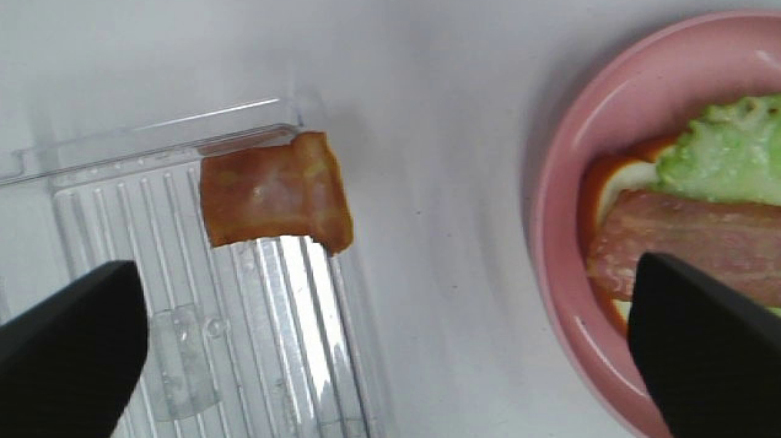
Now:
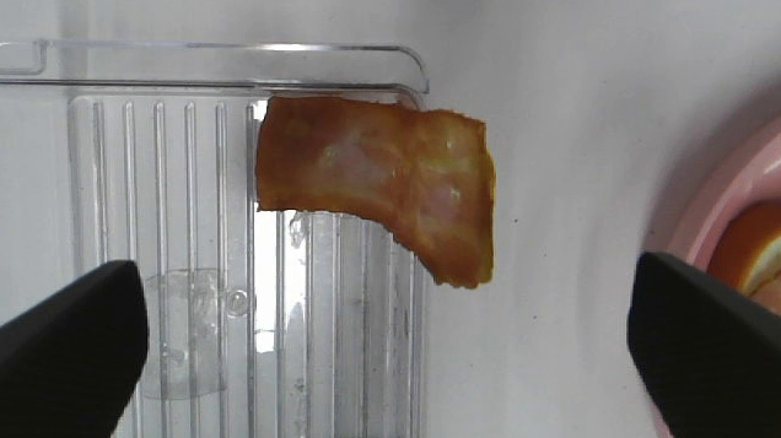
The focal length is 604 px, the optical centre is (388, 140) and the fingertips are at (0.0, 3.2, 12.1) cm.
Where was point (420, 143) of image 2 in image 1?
[301, 161]
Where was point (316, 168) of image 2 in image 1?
[250, 205]
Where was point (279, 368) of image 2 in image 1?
[259, 373]
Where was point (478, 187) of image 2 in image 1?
[330, 175]
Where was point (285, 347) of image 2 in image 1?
[260, 355]
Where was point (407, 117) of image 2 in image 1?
[292, 146]
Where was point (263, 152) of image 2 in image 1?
[205, 201]
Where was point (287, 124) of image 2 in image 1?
[220, 176]
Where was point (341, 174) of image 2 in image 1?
[271, 206]
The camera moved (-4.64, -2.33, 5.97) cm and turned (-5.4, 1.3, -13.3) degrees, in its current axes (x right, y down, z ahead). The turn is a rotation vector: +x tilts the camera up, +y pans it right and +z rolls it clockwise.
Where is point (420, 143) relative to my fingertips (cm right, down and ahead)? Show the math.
Same point in image 1: (301, 161)
Lens distortion: small
Without the rotation = (301, 161) rotated by (5.4, -1.3, 13.3) degrees = (291, 82)
Disparity in x = 291 − 420 = -129 px
Pixels from centre = 291 − 388 = -97 px
Depth = (focal length × move right − pixels from centre × move ahead) ÷ disparity = (604 × (-4.64) − (-97) × 5.97) ÷ (-129) = (-2802.56 − (-579.09)) ÷ (-129) = -2223.47 ÷ (-129) = 17.2 cm
Right of the camera = (x − centre x) × depth ÷ focal length = (420 − 388) × 17.2 ÷ 604 = 0.9 cm
Down from the camera = (y − centre y) × depth ÷ focal length = (143 − 140) × 17.2 ÷ 604 = 0.1 cm
From the fingertips = (right, down, depth) − fingertips = (0.9, 0.1, 17.2) − (0.0, 3.2, 12.1) = (0.9, -3.1, 5.1) cm
Is that point where the fingertips would close? no
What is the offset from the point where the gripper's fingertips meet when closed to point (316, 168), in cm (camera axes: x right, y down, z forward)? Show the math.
Same point in image 1: (250, 205)
Lens distortion: small
Without the rotation = (250, 205) rotated by (5.4, -1.3, 13.3) degrees = (231, 113)
Disparity in x = 231 − 316 = -85 px
Pixels from centre = 231 − 388 = -157 px
Depth = (focal length × move right − pixels from centre × move ahead) ÷ disparity = (604 × (-4.64) − (-157) × 5.97) ÷ (-85) = (-2802.56 − (-937.29)) ÷ (-85) = -1865.27 ÷ (-85) = 21.9 cm
Right of the camera = (x − centre x) × depth ÷ focal length = (316 − 388) × 21.9 ÷ 604 = -2.6 cm
Down from the camera = (y − centre y) × depth ÷ focal length = (168 − 140) × 21.9 ÷ 604 = 1.0 cm
From the fingertips = (right, down, depth) − fingertips = (-2.6, 1.0, 21.9) − (0.0, 3.2, 12.1) = (-2.6, -2.2, 9.8) cm
Is that point where the fingertips would close? no
